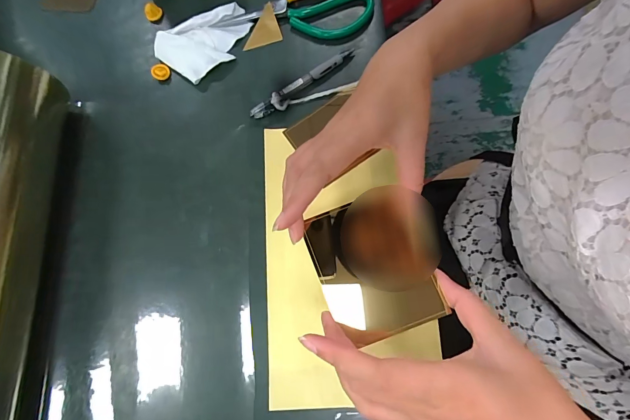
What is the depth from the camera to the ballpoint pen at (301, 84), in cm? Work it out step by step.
Opposite edges: (255, 119), (347, 49)
Physical size across the view: about 12.7 cm
Apparent size = sqrt((347 - 255)^2 + (119 - 49)^2) = 116 px
Focal length: about 330 px
Depth = focal length * physical size / apparent size = 330 * 12.7 / 116 = 36.1 cm
